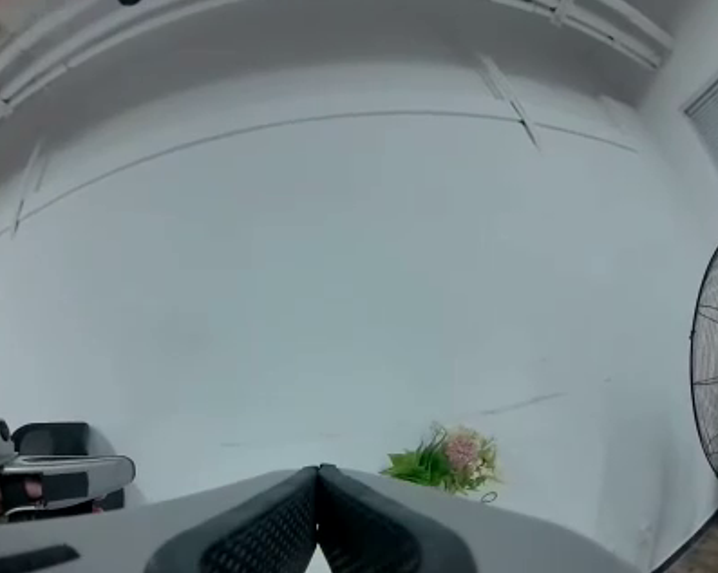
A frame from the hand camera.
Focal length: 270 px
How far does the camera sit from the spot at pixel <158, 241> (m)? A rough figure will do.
0.75 meters.
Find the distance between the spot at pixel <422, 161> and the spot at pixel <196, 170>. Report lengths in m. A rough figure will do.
0.78 meters.
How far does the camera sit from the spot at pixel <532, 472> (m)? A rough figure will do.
0.61 meters.
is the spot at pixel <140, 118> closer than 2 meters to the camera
Yes.
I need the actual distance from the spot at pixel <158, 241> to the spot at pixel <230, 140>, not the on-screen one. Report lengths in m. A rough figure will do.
0.46 meters.
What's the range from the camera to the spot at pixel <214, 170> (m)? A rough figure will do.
0.85 meters.
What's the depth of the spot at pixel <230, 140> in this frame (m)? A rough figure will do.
0.90 meters.
